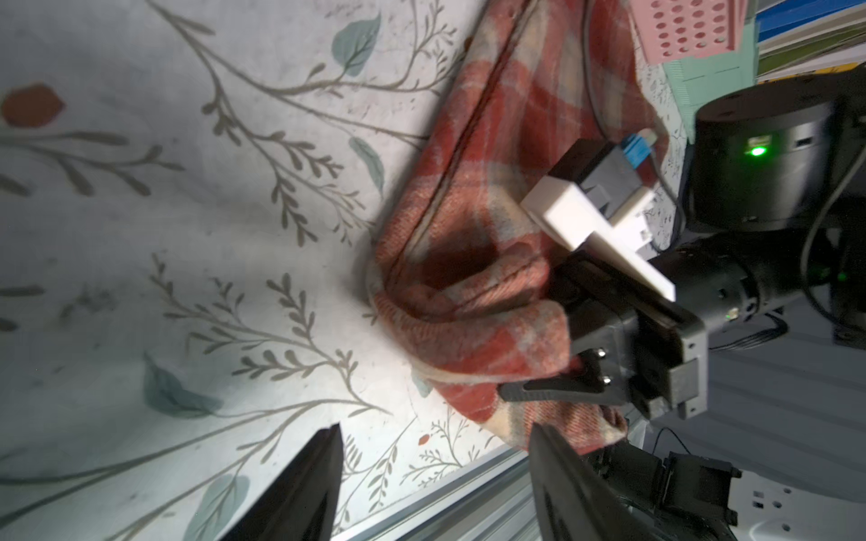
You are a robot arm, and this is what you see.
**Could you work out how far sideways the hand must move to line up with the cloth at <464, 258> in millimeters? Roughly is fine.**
right: 18 millimetres

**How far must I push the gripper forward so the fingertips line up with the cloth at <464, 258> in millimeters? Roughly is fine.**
87 millimetres

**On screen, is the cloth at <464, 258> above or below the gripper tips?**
above

